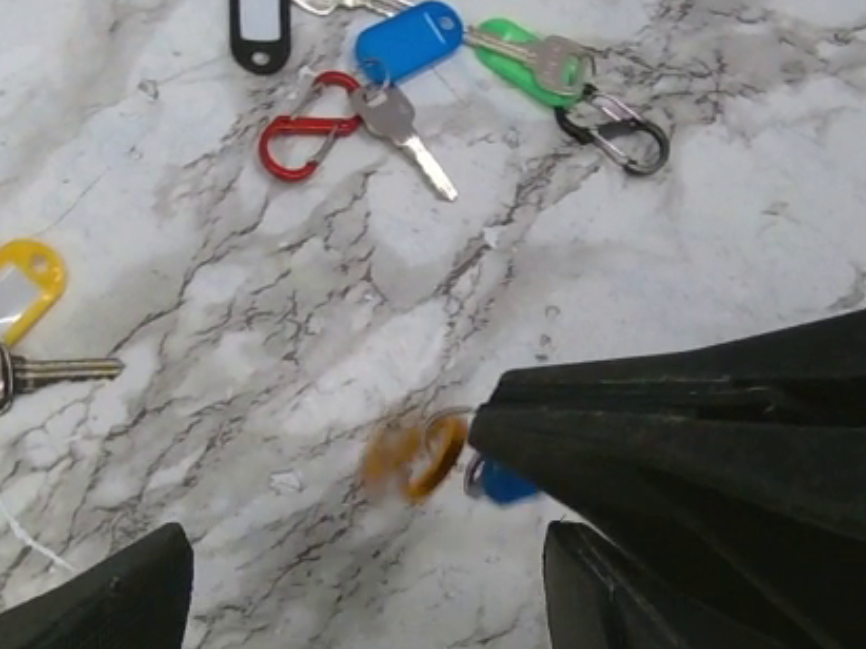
Is the black tag at column 260, row 9 found to the left or right of the blue-tagged key at column 411, row 38 in this wrist-cam image?
Answer:
left
Quick one: in the image, is the black clip at column 612, row 129 down or up from the black tag at column 260, row 9?
Answer:
down
In this photo, is the gripper on the left or the right side of the black clip at column 612, row 129?
Answer:
left
If the gripper moves 43cm forward, will its fingertips overshoot the black clip at column 612, row 129?
Answer:
yes
which direction should the gripper slide sideways so it gets farther from the green-tagged key at column 519, row 53?
Answer:
left
